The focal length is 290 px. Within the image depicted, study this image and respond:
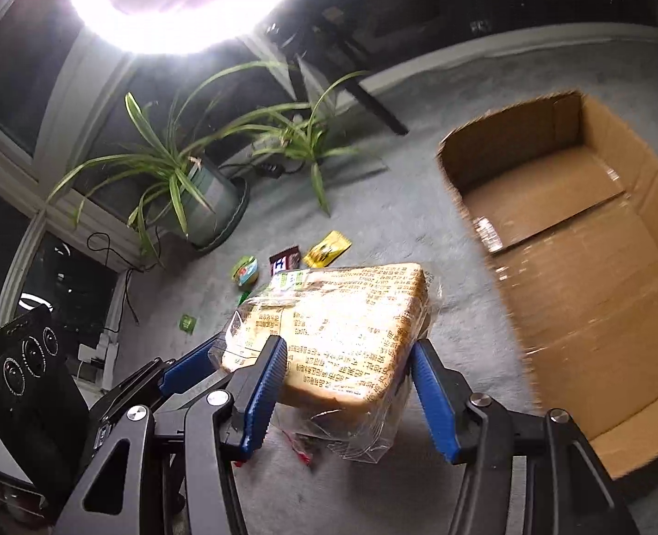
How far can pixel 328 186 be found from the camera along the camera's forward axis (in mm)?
354

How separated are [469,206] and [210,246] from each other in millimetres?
386

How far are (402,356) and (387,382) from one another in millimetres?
13

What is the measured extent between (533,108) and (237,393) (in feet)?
0.929

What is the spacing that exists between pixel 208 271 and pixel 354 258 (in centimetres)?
26.7

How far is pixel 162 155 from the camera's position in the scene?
13.76 inches

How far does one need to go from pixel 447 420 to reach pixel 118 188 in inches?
32.90

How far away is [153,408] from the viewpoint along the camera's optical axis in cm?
14.5

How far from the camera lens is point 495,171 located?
0.221 metres

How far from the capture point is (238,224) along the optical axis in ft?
1.446

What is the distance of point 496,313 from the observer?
18.3 centimetres

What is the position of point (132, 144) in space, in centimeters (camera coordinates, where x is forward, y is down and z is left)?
(31.8, -18.1, 29.3)

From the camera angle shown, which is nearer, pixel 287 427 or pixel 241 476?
pixel 287 427

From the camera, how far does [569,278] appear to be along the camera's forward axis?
0.507 feet

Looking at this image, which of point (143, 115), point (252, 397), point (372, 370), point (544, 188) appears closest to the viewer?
point (252, 397)

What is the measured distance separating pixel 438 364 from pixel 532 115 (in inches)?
9.02

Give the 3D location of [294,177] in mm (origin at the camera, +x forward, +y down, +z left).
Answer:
(410, -135, 52)

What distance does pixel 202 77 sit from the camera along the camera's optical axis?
1.228 feet

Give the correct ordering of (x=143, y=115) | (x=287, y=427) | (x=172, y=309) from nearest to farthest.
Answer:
(x=287, y=427) < (x=143, y=115) < (x=172, y=309)

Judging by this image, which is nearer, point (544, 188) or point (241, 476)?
point (544, 188)

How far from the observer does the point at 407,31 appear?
1.062 ft

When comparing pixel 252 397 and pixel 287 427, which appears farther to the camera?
pixel 287 427

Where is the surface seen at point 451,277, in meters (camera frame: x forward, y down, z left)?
(0.216, 0.008, -0.099)
